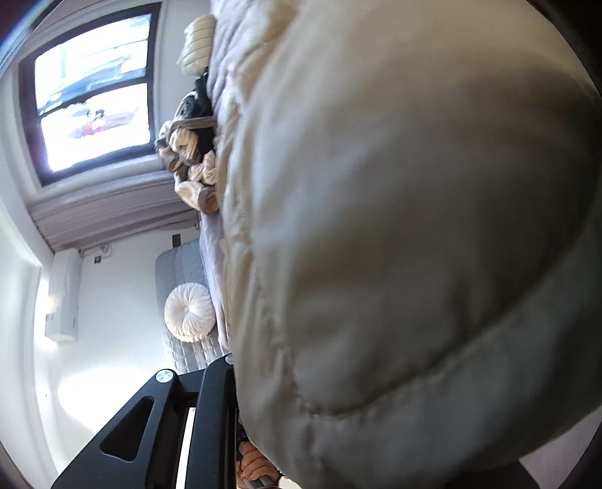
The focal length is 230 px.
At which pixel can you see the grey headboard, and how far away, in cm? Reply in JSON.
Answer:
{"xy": [181, 263], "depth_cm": 161.1}

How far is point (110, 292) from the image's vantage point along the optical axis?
148.3cm

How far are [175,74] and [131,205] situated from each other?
3.713 feet

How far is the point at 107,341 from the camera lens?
1264 millimetres

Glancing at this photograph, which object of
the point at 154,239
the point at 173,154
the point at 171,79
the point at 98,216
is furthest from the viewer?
the point at 154,239

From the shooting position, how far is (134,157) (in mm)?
1510

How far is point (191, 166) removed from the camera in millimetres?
827

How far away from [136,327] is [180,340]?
1.592ft

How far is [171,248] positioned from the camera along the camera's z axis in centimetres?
191.4

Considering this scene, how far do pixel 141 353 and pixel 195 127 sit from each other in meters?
1.534

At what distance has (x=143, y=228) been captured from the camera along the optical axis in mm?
1875

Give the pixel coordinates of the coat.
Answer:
(395,226)

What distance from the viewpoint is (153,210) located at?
5.876 feet

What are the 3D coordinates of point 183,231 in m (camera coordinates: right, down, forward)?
(-1.110, -0.265, 2.082)

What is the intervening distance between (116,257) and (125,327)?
2.274 feet

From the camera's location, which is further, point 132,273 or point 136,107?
point 132,273

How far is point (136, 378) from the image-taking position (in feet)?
3.965

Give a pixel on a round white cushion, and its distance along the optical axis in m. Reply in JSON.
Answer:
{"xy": [190, 312], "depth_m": 1.280}

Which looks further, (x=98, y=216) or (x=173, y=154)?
(x=98, y=216)

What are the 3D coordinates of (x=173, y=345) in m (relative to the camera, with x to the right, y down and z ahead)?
(-0.792, 0.556, 1.281)
